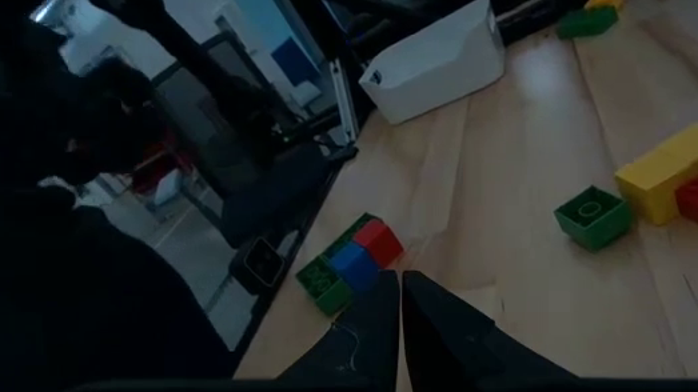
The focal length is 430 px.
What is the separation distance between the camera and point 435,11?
1038 mm

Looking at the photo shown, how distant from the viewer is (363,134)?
2.343 ft

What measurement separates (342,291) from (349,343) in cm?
31.0

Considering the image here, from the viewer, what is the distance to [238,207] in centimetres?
155.7

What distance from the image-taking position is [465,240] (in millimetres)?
356

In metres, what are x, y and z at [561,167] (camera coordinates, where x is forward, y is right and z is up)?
(0.361, 0.179, 0.024)

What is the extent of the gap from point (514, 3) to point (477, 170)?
480 millimetres

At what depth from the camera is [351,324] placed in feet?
0.243

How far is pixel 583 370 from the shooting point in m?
0.219

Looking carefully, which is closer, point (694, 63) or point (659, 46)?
point (694, 63)

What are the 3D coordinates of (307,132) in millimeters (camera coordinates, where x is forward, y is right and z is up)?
(867, -81, 124)

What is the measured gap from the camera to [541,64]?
1.776 feet

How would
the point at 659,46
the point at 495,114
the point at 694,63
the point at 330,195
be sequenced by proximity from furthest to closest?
the point at 330,195 → the point at 495,114 → the point at 659,46 → the point at 694,63

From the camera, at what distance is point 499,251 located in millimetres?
324

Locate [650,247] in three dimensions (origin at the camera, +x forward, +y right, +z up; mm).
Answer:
(253, 182, -31)

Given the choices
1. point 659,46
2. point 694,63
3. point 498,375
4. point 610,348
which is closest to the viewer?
point 498,375

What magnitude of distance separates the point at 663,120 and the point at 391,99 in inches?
13.99

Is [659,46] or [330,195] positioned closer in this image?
[659,46]

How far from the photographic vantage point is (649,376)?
0.199 meters

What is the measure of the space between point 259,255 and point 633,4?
0.539 meters

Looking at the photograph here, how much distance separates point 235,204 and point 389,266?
1.292 meters

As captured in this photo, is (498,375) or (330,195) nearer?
(498,375)

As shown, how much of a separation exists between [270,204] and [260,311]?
0.964 metres
